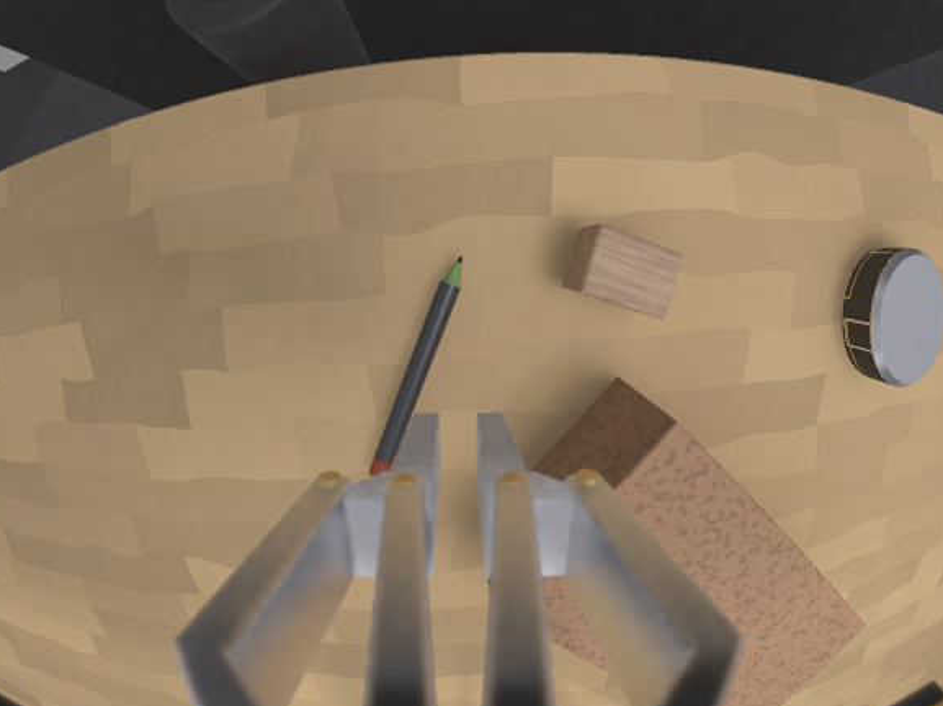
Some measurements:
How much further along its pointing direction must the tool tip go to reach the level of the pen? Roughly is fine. ~4 inches
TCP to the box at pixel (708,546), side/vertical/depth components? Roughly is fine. Right: 4 inches, down: 3 inches, forward: 1 inch
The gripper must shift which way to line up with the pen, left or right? Left
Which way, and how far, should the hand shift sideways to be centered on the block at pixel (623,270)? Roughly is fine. Right: 3 inches
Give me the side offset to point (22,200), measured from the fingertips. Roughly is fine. Left: 11 inches
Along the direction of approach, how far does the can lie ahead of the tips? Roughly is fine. ~3 inches
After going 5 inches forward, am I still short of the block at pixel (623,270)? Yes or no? No
